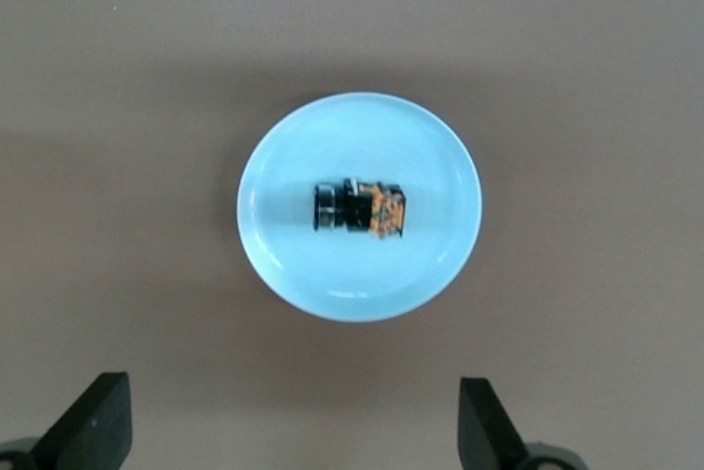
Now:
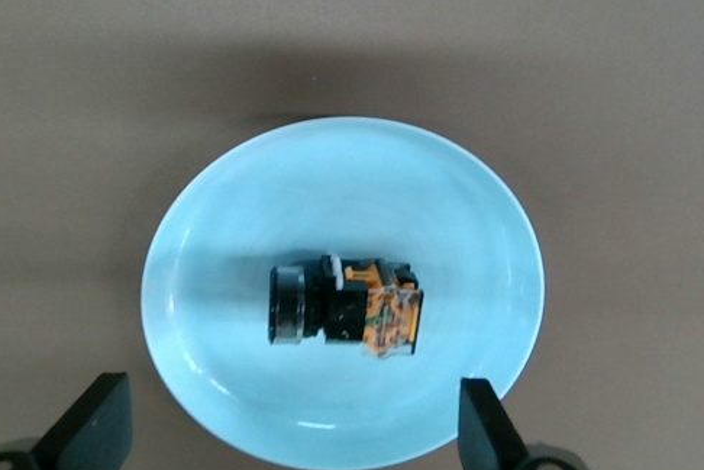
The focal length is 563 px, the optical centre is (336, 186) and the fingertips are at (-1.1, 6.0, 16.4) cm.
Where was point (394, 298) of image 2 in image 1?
[388, 200]
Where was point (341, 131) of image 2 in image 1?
[356, 101]
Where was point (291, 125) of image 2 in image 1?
[327, 98]
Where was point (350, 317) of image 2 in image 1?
[362, 212]
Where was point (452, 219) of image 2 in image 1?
[424, 157]
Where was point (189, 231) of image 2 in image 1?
[264, 165]
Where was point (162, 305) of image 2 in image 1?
[248, 211]
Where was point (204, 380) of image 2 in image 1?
[273, 261]
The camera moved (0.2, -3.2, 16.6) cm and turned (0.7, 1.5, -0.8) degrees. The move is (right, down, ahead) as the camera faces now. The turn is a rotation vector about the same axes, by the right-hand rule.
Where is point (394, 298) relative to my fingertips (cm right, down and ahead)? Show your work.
Match in image 1: (388, 200)
Lens distortion: small
Without the rotation = (388, 200) rotated by (-0.7, -1.5, 0.8) degrees = (373, 207)
Parallax in y = 207 - 298 = -91 px
Pixels from centre = 207 - 186 = 21 px
Depth = (focal length * move down - pixels from centre * move ahead) / parallax = (563 * (-3.2) - 21 * 16.6) / (-91) = (-1801.6 - 348.6) / (-91) = -2150.2 / (-91) = 23.6 cm
Right of the camera = (x - centre x) * depth / focal length = (394 - 336) * 23.6 / 563 = 2.4 cm
Down from the camera = (y - centre y) * depth / focal length = (298 - 186) * 23.6 / 563 = 4.7 cm
From the fingertips = (right, down, depth) - fingertips = (2.4, 4.7, 23.6) - (-1.1, 6.0, 16.4) = (3.5, -1.3, 7.2) cm
Between the fingers? no
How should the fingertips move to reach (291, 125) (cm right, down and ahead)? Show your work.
Match in image 1: (327, 98)
Lens distortion: small
Without the rotation = (327, 98) rotated by (-0.7, -1.5, 0.8) degrees = (313, 105)
Parallax in x = 313 - 291 = 22 px
Pixels from centre = 313 - 336 = -23 px
Depth = (focal length * move right - pixels from centre * move ahead) / parallax = (563 * 0.2 - (-23) * 16.6) / 22 = (112.6 - (-381.8)) / 22 = 494.4 / 22 = 22.5 cm
Right of the camera = (x - centre x) * depth / focal length = (291 - 336) * 22.5 / 563 = -1.8 cm
Down from the camera = (y - centre y) * depth / focal length = (125 - 186) * 22.5 / 563 = -2.4 cm
From the fingertips = (right, down, depth) - fingertips = (-1.8, -2.4, 22.5) - (-1.1, 6.0, 16.4) = (-0.7, -8.4, 6.1) cm
Between the fingers? no
